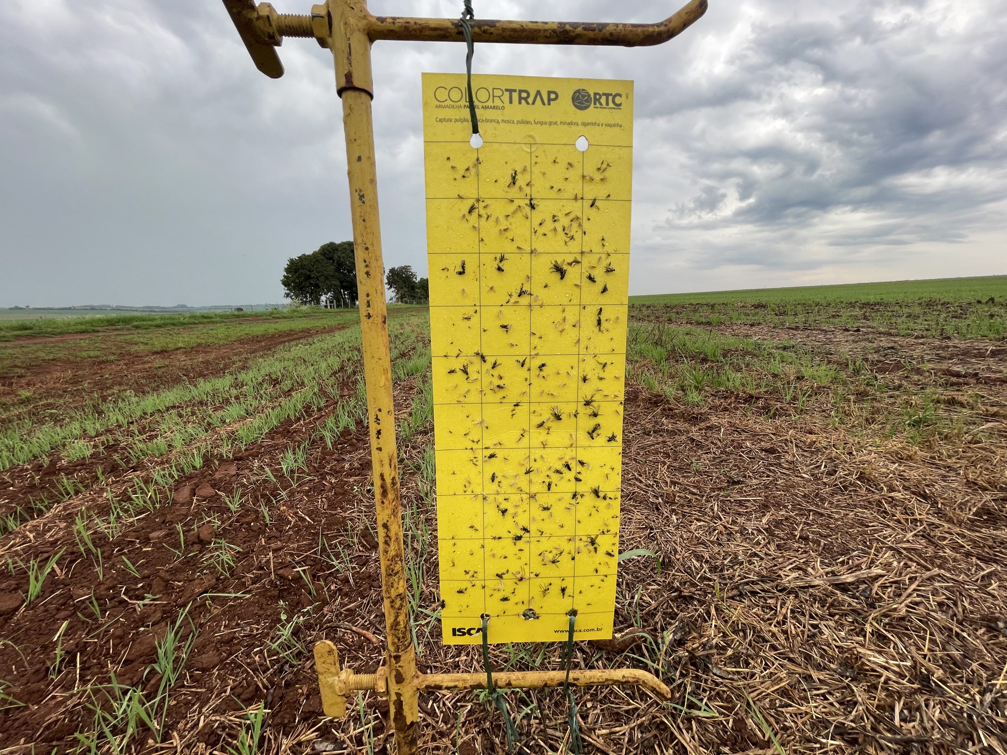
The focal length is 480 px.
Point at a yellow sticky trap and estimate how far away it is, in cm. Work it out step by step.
Pixel: (528, 347)
Opposite edges: (528, 78), (528, 641)
Size in the image = 641 - 78 = 563 px
True size: about 29.6 cm
Depth = focal length * true size / size in the image = 480 * 29.6 / 563 = 25.2 cm
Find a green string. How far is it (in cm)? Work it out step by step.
Pixel: (495, 692)
Opposite edges: (485, 616), (511, 742)
Size in the image = sqrt((511 - 485)^2 + (742 - 616)^2) = 129 px
True size: about 7.0 cm
Depth = focal length * true size / size in the image = 480 * 7.0 / 129 = 26.0 cm
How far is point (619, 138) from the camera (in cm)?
24.0
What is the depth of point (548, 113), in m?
0.235
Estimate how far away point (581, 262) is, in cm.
24.7
